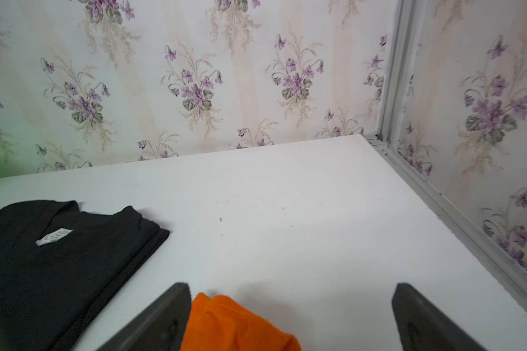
Q: How far away is the black t-shirt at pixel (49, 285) from the hand's fingertips (mm)?
A: 295 mm
